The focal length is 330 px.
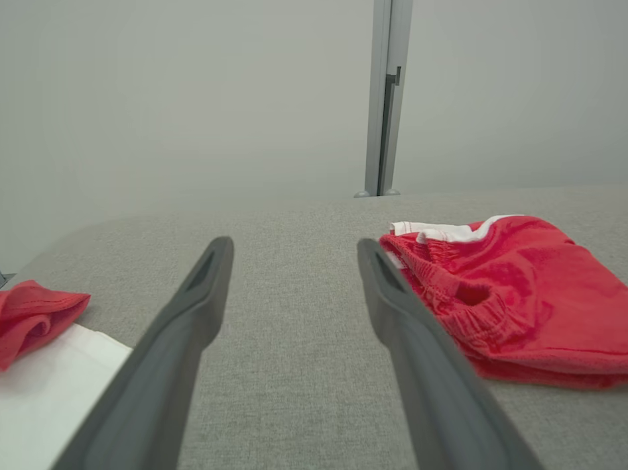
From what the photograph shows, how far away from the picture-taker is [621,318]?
20.5 centimetres

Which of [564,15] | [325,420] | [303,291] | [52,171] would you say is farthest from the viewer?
[52,171]

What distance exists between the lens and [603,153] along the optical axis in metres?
0.725

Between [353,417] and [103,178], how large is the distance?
73.1 cm

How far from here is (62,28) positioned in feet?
1.754

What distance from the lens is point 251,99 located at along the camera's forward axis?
62.6 centimetres

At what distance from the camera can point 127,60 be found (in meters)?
0.573

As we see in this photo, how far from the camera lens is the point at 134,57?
22.50 inches

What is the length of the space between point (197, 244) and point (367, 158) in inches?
18.23

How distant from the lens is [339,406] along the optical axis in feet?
0.660

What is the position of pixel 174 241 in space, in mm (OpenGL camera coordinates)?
(-162, -8, -374)

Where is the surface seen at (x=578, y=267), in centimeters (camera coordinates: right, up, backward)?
(19.9, -2.4, -24.5)

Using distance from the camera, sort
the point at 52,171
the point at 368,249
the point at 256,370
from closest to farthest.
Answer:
the point at 368,249 < the point at 256,370 < the point at 52,171

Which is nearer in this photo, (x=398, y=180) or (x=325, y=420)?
(x=325, y=420)

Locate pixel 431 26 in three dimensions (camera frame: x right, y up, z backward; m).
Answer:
(0.214, 0.382, -0.578)

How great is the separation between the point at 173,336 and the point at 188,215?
0.410 metres

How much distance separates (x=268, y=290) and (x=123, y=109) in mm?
558

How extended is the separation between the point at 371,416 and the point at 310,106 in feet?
1.899

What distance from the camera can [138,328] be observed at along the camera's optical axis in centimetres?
25.9

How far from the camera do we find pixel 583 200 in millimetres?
418

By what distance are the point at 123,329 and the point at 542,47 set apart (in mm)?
812

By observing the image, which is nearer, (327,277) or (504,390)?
(504,390)

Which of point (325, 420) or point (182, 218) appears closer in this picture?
point (325, 420)
